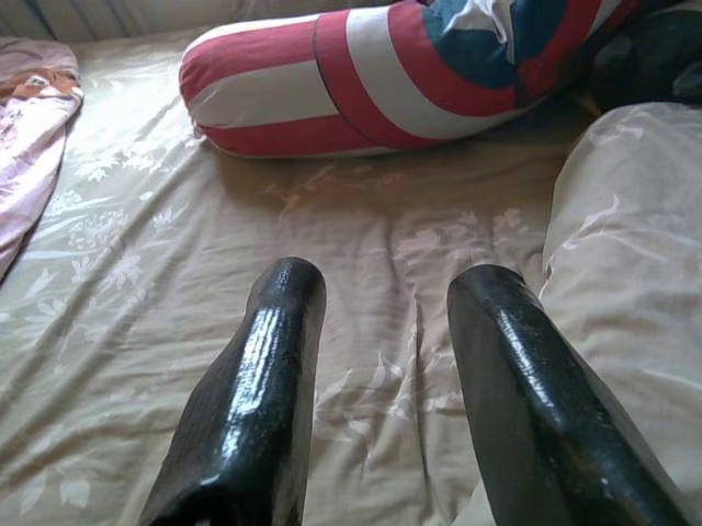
From the camera, how far is point (542,332) in centimeters? A rough figure will do.
The depth is 7 centimeters.
Give the depth of point (406,88) relative to the camera. Measure in centimeters. A rough figure will do.
Around 57 centimeters.
I'm checking: point (608,89) further than 100 centimeters from the camera? (Y/N)
N
distance from camera to point (399,433) in centimeters? A rough figure will do.
I'd say 40 centimeters.
Could you estimate how far point (344,197) is from the camera in centimeters? A rough figure will do.
It's about 63 centimeters away.
How far into the scene is point (82,275), counting from the camera in centimeters? A rough figure will do.
It's 57 centimeters away.
I want to know how far point (56,317) is from the camera. Measure in centimeters. A rough figure will do.
The depth is 52 centimeters.
